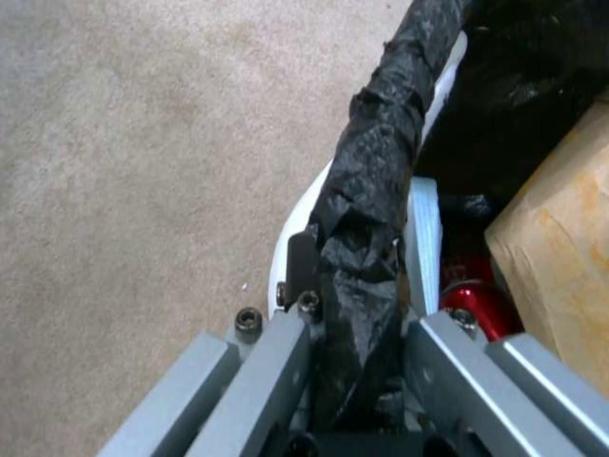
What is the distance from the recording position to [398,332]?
0.093 metres

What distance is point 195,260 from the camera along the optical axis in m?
0.431

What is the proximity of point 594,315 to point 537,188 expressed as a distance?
49 mm

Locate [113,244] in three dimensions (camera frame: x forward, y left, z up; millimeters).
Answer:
(410, 253, -17)

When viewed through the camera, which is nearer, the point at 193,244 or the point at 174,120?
the point at 193,244

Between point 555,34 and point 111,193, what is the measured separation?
1.596 ft

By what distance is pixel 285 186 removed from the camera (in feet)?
1.701

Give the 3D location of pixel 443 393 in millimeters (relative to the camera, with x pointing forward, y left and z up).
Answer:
(79, -36, -32)

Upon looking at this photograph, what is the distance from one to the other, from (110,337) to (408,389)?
1.263ft

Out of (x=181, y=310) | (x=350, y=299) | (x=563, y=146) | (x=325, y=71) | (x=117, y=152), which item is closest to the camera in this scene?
(x=350, y=299)

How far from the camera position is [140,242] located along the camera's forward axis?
420 millimetres

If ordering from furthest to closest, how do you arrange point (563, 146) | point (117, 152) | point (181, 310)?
1. point (117, 152)
2. point (181, 310)
3. point (563, 146)

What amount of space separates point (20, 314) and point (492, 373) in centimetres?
46.6

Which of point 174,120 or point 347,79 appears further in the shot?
point 347,79

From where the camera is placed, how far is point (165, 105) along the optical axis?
51.4 centimetres

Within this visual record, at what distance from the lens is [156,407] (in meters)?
0.066

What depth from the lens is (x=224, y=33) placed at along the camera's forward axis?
620mm

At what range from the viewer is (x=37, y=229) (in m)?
0.391

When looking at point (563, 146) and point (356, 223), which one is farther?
point (563, 146)

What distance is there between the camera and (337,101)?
63.4 cm

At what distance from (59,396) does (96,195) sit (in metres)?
0.196

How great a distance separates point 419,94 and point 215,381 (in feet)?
0.338

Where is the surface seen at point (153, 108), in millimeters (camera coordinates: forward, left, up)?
(506, 247, 145)
